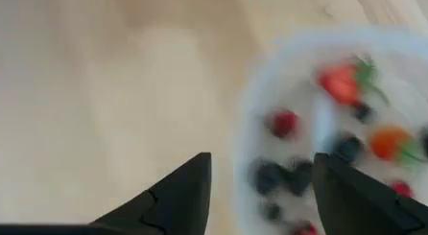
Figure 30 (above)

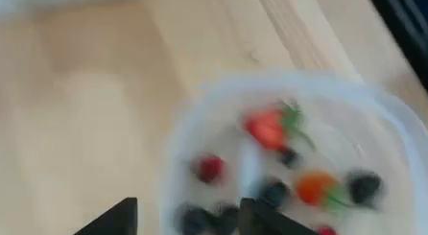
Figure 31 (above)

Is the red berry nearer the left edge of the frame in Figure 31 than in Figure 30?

Yes.

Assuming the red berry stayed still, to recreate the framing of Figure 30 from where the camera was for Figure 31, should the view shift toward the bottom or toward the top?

Toward the bottom.

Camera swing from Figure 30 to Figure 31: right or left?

Right.

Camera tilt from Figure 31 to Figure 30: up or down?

Down.

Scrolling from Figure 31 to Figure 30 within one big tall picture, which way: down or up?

Down.

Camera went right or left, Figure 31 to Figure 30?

Left.

